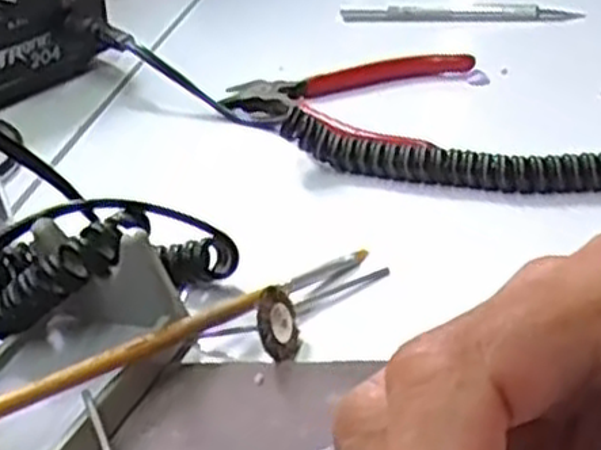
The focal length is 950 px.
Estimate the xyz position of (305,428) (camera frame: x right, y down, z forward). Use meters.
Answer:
(0.002, 0.059, 0.279)

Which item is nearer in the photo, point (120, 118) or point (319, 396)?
point (319, 396)

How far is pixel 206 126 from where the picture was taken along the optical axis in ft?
1.53

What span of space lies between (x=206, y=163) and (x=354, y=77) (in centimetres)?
8.4

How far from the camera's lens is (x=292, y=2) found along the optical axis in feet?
2.17

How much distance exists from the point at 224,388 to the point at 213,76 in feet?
1.41

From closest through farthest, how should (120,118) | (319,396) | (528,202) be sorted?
(319,396) → (528,202) → (120,118)

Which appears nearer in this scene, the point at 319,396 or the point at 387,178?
the point at 319,396

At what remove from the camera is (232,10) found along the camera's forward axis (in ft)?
2.21

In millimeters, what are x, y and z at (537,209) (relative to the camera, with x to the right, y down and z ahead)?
(93, -6, 364)

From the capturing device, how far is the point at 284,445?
27.5 cm

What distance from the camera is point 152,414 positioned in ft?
0.98

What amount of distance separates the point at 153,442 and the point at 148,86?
0.26 meters

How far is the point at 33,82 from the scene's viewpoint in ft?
1.72

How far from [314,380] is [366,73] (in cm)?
21.3

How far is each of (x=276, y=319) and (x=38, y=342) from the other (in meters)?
0.08

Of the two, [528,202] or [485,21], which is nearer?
[528,202]

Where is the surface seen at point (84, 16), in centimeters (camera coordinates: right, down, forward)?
(-11.5, -11.2, 52.2)

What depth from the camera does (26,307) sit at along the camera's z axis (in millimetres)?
317

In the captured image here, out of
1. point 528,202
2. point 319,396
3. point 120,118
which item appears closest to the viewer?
point 319,396

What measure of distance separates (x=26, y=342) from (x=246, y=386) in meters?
0.08

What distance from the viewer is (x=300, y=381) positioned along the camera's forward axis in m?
0.29

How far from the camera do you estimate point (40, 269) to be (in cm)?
31.2
